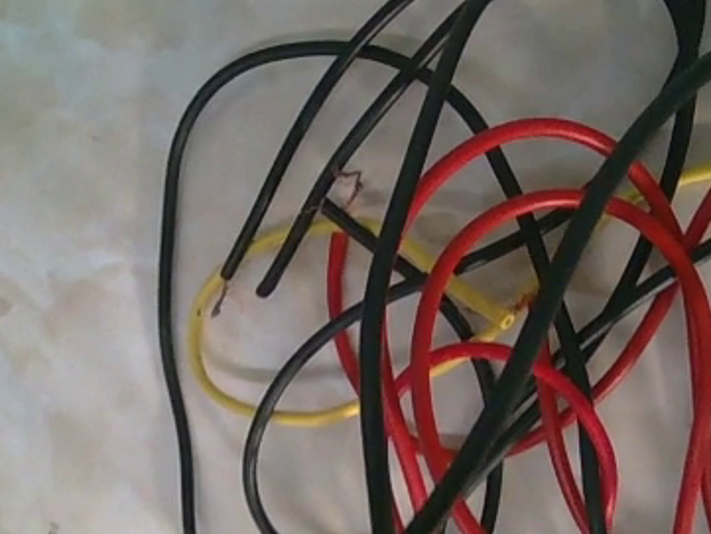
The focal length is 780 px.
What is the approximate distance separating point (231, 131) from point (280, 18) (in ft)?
0.091

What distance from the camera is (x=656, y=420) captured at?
0.498ft

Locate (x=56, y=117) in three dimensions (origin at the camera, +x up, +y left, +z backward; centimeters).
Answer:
(3.9, 7.9, -20.7)

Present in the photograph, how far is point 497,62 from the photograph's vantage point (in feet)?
0.528

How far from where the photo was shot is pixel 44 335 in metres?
0.214

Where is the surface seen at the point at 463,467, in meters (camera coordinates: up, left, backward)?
(-0.029, -0.016, -0.110)

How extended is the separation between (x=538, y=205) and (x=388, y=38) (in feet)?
0.175

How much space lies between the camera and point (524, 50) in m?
0.159

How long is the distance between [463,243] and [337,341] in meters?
0.048

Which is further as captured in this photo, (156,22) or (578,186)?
(156,22)

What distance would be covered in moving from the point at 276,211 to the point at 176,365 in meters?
0.048

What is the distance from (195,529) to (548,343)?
0.349ft

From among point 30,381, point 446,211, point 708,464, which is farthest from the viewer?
point 30,381

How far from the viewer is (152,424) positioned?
7.91 inches

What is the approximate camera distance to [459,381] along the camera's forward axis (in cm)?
16.7

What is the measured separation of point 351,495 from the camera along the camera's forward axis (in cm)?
17.9

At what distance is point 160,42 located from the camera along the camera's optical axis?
193mm

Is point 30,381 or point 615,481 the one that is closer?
point 615,481

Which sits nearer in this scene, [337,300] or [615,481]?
[615,481]

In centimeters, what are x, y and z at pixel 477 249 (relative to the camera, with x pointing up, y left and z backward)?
(0.4, -2.5, -16.3)

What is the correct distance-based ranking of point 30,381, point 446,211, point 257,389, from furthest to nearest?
point 30,381 > point 257,389 > point 446,211

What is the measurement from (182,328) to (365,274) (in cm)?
5.2

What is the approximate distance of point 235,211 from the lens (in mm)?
187
